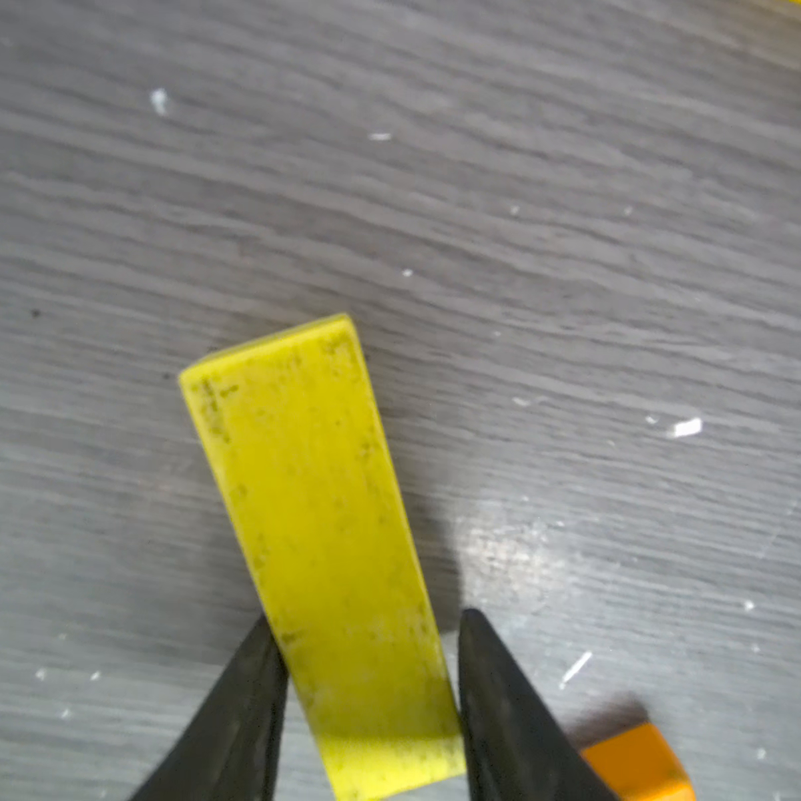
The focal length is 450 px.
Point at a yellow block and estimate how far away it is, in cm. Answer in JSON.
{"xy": [278, 396], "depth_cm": 6.6}
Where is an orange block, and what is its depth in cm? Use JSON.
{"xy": [633, 760], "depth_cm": 9.8}
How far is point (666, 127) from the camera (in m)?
0.08
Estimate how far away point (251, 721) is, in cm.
6.9
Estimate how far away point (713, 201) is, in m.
0.08
